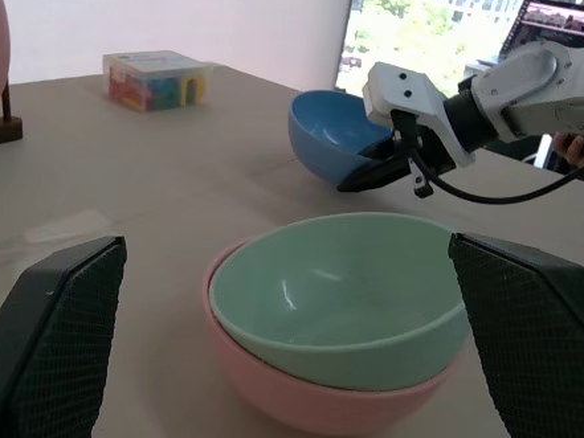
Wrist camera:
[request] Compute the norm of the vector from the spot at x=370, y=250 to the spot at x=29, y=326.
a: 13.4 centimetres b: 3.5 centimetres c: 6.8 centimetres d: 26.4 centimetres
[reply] d: 26.4 centimetres
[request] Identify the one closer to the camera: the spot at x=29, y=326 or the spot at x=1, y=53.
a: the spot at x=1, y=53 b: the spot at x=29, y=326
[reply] b: the spot at x=29, y=326
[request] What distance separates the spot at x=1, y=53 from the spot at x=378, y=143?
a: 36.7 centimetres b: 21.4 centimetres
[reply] a: 36.7 centimetres
